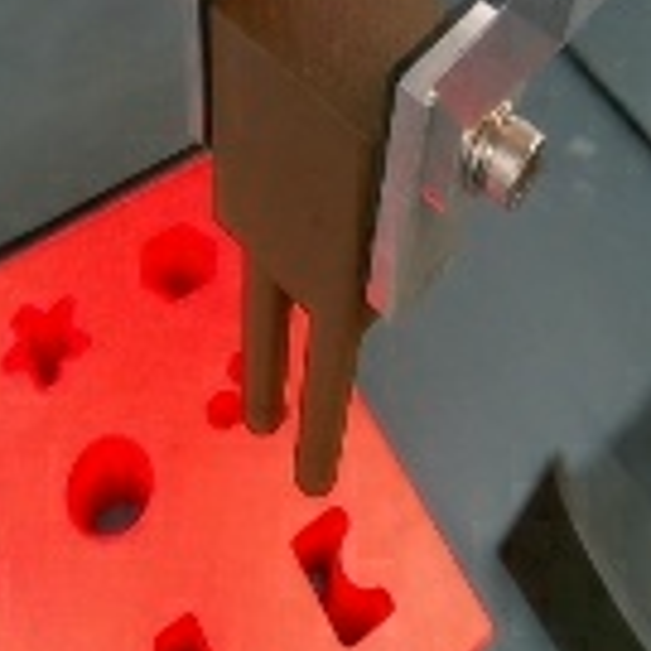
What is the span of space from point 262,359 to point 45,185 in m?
0.287

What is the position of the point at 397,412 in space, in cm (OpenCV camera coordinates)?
(3.8, 3.5, 40.9)

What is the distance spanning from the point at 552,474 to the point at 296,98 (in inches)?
9.25

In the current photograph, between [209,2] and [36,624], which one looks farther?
[36,624]

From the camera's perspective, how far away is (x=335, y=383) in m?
0.163

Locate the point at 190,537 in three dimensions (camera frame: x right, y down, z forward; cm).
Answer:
(-5.7, 6.7, 31.2)

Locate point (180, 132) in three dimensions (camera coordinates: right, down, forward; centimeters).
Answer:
(-8.9, -8.9, 46.0)

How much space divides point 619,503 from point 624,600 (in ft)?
0.274

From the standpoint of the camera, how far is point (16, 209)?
41.6cm

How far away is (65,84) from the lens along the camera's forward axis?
42.1 centimetres

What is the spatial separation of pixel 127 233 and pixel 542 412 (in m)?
0.232

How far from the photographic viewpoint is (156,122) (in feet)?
1.482

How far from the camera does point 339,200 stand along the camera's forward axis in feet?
0.425

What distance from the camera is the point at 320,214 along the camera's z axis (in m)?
0.134

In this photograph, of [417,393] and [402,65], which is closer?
[402,65]

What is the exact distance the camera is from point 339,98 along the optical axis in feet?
0.403

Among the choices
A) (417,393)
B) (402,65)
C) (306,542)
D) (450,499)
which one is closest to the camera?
(402,65)

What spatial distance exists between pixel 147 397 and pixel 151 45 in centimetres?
18.5

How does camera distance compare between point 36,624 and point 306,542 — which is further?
point 306,542

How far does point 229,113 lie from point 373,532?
0.210 metres

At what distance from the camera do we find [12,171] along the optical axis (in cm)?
41.2

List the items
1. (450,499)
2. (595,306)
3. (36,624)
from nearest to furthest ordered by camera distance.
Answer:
(36,624) < (450,499) < (595,306)

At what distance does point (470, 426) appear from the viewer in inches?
16.18
